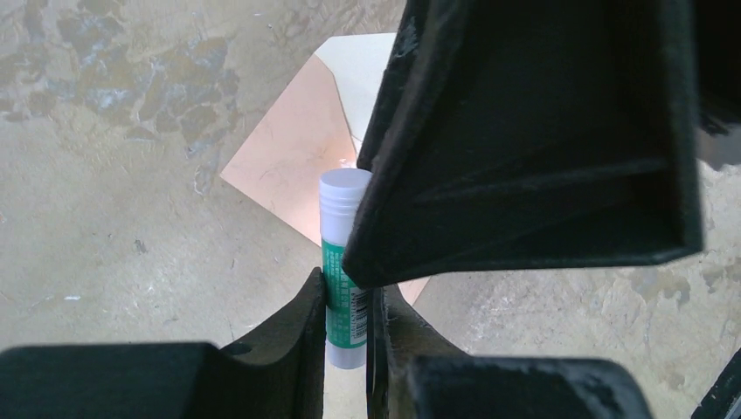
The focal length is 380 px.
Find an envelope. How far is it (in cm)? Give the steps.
Position in the image: (304, 140)
Edges: (269, 210), (392, 33)
Apparent size = sqrt((392 - 269)^2 + (210 - 33)^2) = 216 px
Real size: about 16.1 cm
Distance = focal length * real size / apparent size = 380 * 16.1 / 216 = 28.3 cm
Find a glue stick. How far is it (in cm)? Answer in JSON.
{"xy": [343, 182], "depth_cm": 12.1}
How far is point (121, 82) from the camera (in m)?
0.264
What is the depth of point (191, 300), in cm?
25.1
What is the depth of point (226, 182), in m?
0.262
